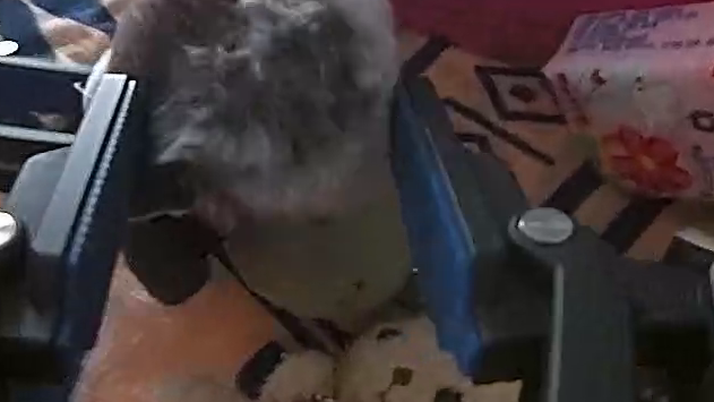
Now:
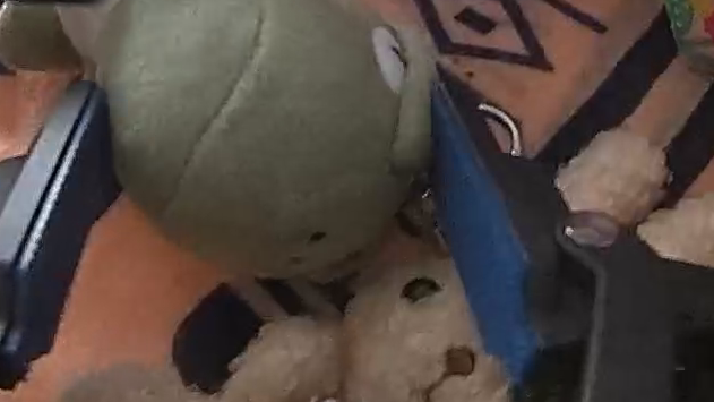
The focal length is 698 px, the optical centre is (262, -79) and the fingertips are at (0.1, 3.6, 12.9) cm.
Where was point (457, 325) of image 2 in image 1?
[406, 356]
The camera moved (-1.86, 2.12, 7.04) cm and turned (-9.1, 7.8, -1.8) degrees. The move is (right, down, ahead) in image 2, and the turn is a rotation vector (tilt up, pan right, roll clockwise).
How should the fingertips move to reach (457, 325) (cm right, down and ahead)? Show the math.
In image 1: (406, 356)
Lens distortion: noticeable, but triangulation still works here
With the camera's turn undone = (406, 356) rotated by (9.1, -7.8, 1.8) degrees = (291, 212)
Shift in x = 291 - 457 = -166 px
Pixels from centre = 291 - 262 = 29 px
Depth = (focal length * move right - pixels from centre * move ahead) / shift = (698 * (-1.86) - 29 * 7.04) / (-166) = (-1298.28 - 204.16) / (-166) = -1502.44 / (-166) = 9.1 cm
Right of the camera ≈ 3.0 cm
Down from the camera ≈ 6.2 cm
From the fingertips = (right, down, depth) - fingertips = (3.0, 6.2, 9.1) - (0.1, 3.6, 12.9) = (2.9, 2.6, -3.8) cm
Would the fingertips close on that exact spot? maybe
